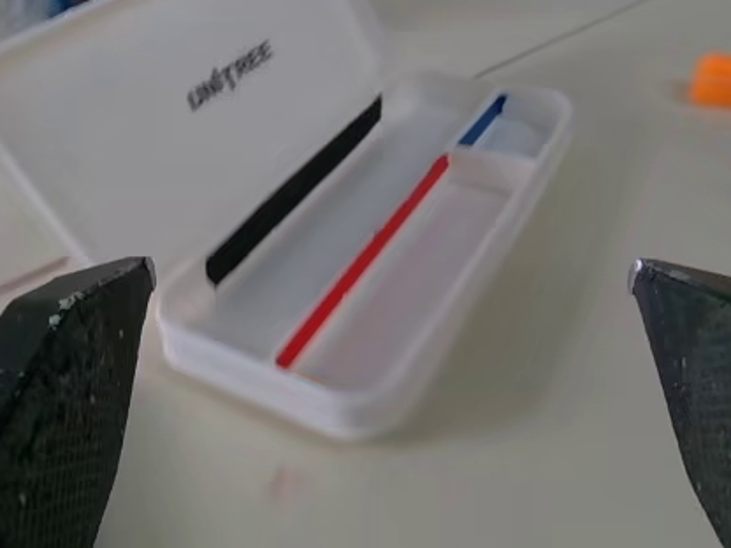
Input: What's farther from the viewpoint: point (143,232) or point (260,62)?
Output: point (260,62)
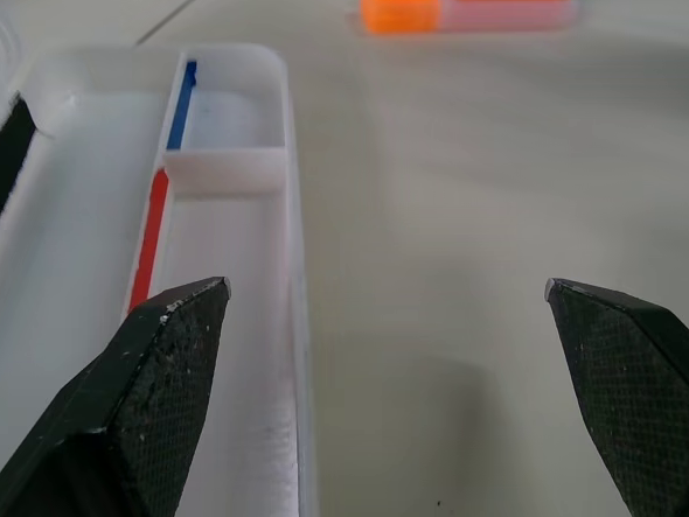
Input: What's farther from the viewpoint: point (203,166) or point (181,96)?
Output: point (181,96)
